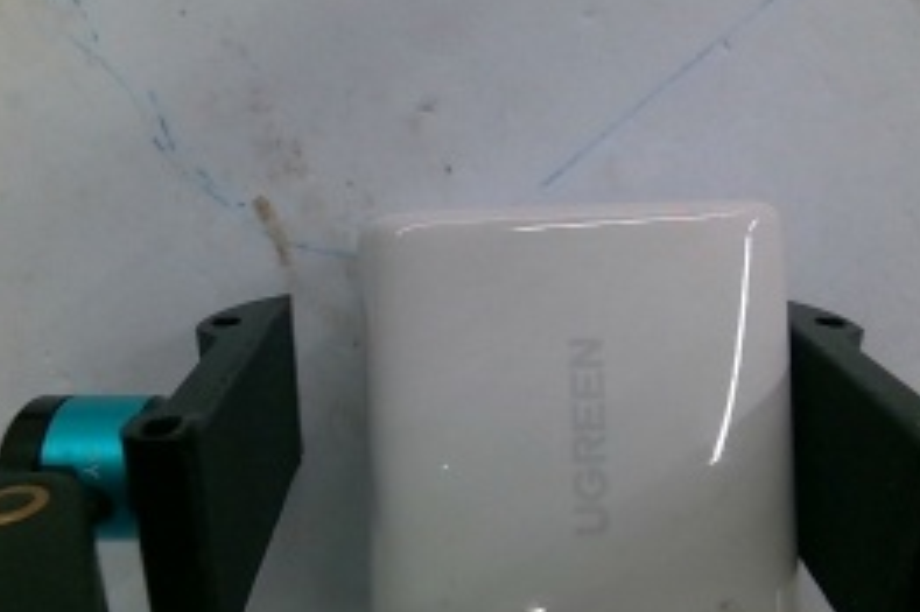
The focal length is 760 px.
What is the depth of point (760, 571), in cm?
7.5
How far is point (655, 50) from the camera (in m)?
0.108
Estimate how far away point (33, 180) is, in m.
0.107
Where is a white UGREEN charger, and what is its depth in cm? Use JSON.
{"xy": [582, 386], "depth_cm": 8.3}
